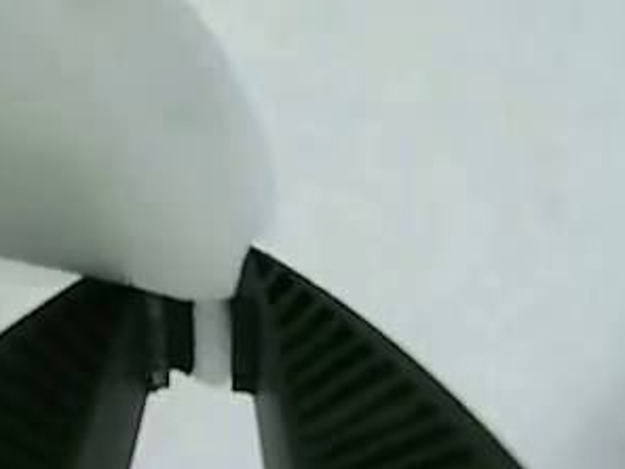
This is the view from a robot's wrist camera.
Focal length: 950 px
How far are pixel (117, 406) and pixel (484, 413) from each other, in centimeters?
They're about 12.6 centimeters apart.

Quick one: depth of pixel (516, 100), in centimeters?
Roughly 19.0 centimeters from the viewpoint.

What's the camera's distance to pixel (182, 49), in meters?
Depth: 0.177 meters.

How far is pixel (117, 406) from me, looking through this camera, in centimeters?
Roughly 11.0 centimeters.

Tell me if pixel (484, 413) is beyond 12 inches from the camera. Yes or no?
no

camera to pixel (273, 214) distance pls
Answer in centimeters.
Roughly 19.5 centimeters.

